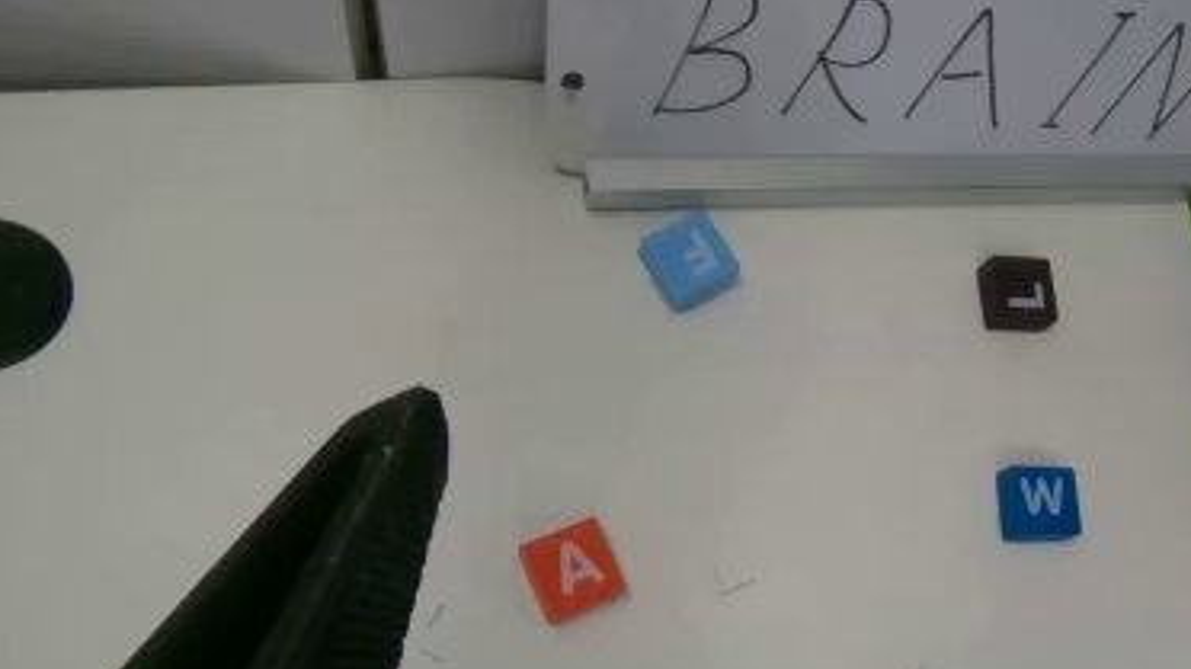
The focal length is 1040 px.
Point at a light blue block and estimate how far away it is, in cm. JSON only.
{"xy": [689, 260], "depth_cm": 41.6}
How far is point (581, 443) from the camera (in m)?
0.401
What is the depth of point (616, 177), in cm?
41.8
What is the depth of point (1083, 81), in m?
0.449
